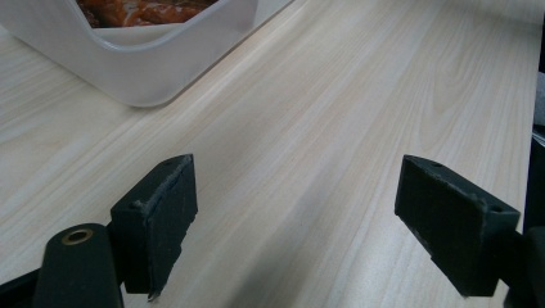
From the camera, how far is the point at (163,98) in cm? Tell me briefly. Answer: That's 16.1 cm.
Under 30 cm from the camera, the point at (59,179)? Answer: yep
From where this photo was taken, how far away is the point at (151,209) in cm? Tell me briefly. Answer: Around 6.7 cm.
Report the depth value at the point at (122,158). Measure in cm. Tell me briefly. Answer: The depth is 14.9 cm.
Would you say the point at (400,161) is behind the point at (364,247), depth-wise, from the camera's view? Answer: yep
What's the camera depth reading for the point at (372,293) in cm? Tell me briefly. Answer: Approximately 13.2 cm.
